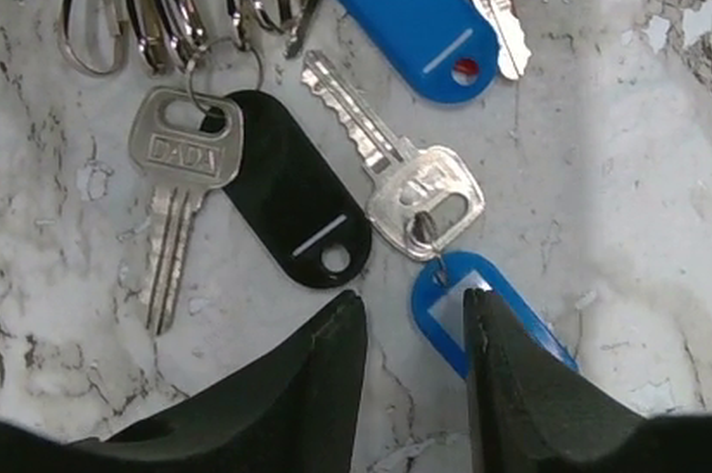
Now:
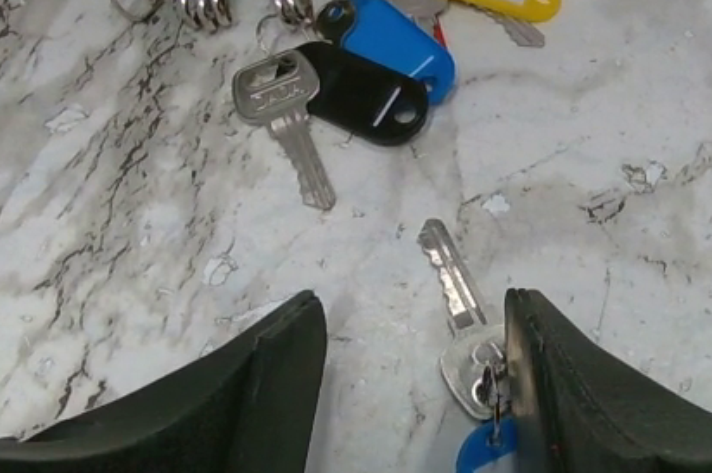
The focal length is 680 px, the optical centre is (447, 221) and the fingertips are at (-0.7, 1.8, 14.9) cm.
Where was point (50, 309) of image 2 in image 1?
out of view
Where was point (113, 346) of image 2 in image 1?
[19, 297]
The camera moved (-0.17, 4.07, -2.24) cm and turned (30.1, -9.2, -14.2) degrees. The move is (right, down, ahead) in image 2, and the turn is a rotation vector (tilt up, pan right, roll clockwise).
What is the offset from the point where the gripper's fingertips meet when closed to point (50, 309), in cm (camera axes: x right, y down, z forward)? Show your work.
In image 1: out of view, so can't triangulate
Estimated depth ≈ 16.0 cm
Right of the camera = (x - centre x) · depth / focal length = (50 - 447) · 16.0 / 680 = -9.3 cm
Down from the camera = (y - centre y) · depth / focal length = (309 - 221) · 16.0 / 680 = 2.1 cm
From the fingertips = (right, down, depth) - fingertips = (-9.3, 2.1, 16.0) - (-0.7, 1.8, 14.9) = (-8.6, 0.3, 1.1) cm
Would closing now pinch that exact spot? no
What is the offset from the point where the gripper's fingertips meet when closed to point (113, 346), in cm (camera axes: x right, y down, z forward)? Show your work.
In image 1: (19, 297)
Lens distortion: small
Corrected for the turn = (19, 297) rotated by (-30.1, 9.2, 14.2) degrees = (50, 574)
Disparity in y = 574 - 346 = 228 px
Pixels from centre = 574 - 221 = 353 px
Depth = (focal length · move down - pixels from centre · move ahead) / disparity = (680 · 4.07 - 353 · (-2.24)) / 228 = (2767.6 - (-790.72)) / 228 = 3558.32 / 228 = 15.6 cm
Right of the camera = (x - centre x) · depth / focal length = (113 - 447) · 15.6 / 680 = -7.7 cm
Down from the camera = (y - centre y) · depth / focal length = (346 - 221) · 15.6 / 680 = 2.9 cm
From the fingertips = (right, down, depth) - fingertips = (-7.7, 2.9, 15.6) - (-0.7, 1.8, 14.9) = (-7.0, 1.1, 0.7) cm
Would closing now pinch that exact spot? no
